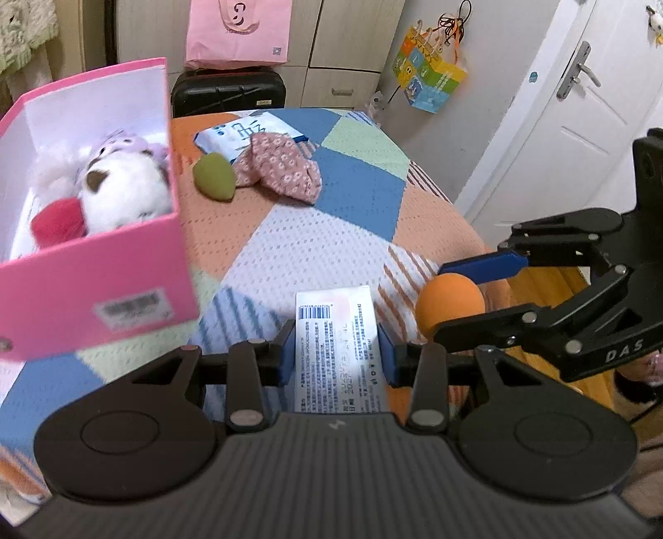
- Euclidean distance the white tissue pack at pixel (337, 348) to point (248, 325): 110mm.
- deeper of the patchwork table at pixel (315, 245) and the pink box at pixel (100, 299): The patchwork table.
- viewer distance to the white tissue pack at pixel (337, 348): 131mm.
